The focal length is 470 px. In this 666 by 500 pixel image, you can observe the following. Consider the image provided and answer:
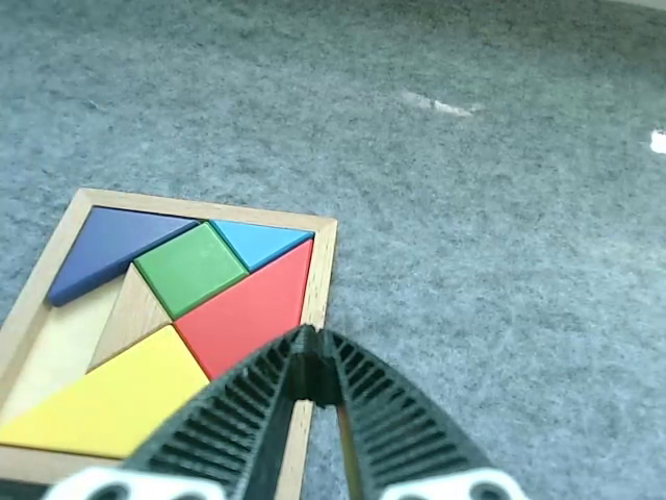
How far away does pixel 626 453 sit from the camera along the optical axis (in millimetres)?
173

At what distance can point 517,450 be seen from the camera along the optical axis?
172 mm

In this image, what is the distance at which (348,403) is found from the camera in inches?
3.66

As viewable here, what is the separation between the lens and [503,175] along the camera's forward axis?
0.250m

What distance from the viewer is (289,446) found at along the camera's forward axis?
16.1cm

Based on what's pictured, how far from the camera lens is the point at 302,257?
0.665 feet

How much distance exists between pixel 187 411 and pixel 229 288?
0.349 feet

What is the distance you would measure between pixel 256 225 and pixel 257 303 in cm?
4.0

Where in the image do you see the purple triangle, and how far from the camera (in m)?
(109, 245), 0.200 m

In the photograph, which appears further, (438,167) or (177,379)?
(438,167)

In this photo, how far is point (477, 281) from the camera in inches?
8.33

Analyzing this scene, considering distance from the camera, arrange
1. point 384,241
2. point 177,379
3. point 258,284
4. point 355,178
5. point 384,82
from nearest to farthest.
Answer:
point 177,379
point 258,284
point 384,241
point 355,178
point 384,82

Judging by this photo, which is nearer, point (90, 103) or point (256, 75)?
point (90, 103)

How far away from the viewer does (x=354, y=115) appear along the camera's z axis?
0.889 ft

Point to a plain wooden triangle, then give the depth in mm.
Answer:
(133, 316), 189 mm

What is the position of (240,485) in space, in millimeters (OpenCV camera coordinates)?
(-16, 37, 73)

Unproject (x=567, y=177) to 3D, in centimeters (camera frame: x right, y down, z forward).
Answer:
(11.9, -3.9, 25.2)

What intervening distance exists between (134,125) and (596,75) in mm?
287

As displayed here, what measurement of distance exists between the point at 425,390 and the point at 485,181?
0.391 feet
